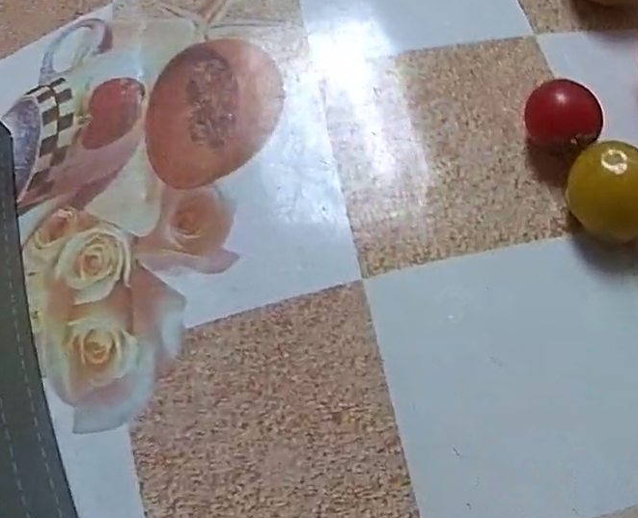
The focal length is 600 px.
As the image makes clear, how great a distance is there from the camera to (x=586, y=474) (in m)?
0.114

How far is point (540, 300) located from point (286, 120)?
82 mm

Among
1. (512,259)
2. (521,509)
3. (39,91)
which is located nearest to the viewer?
(521,509)

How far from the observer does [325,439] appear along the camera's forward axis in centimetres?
12.8

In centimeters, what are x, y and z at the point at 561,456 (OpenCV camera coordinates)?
(5.3, 4.2, 11.7)

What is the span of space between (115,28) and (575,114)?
0.151 m

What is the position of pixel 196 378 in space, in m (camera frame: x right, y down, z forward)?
(-0.030, 0.027, 0.139)

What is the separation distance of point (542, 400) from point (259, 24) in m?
0.138

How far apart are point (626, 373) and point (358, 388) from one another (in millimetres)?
62

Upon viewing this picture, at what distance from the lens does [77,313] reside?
151mm

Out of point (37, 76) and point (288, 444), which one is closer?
point (288, 444)

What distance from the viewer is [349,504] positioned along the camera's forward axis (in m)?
0.121

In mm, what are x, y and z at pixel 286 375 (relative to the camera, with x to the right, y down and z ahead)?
(-8, 26, 135)

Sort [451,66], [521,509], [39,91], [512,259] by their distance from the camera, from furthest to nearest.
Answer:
[39,91]
[451,66]
[512,259]
[521,509]

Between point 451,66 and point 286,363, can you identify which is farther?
point 451,66

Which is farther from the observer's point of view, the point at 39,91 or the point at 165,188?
the point at 39,91

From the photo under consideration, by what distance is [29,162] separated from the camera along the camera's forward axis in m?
0.176

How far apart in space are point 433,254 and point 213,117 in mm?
75

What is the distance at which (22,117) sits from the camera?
0.185 meters

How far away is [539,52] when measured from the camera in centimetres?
15.8

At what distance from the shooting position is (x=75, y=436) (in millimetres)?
139

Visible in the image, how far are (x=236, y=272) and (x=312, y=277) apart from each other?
1.9cm

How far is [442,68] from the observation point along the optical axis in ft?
0.524
